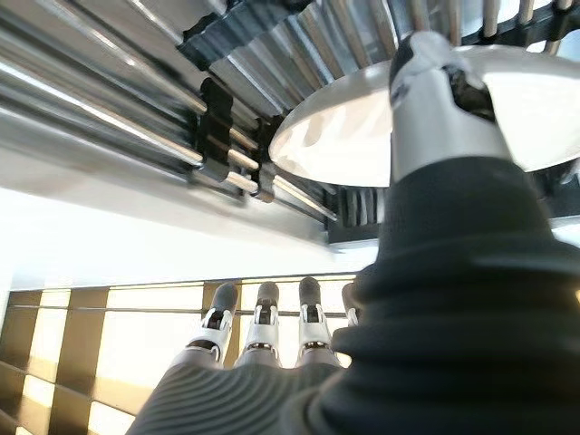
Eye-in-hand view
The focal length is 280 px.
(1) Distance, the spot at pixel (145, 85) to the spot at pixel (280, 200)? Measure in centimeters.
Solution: Approx. 14.3 centimeters.
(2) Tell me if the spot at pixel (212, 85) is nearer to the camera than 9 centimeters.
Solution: No.
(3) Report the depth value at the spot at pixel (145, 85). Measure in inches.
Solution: Approx. 5.6 inches.
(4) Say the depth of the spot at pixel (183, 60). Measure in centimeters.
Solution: Approx. 16.4 centimeters.
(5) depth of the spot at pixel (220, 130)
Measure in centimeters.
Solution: Approx. 16.8 centimeters.
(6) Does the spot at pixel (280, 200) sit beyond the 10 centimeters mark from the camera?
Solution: Yes.
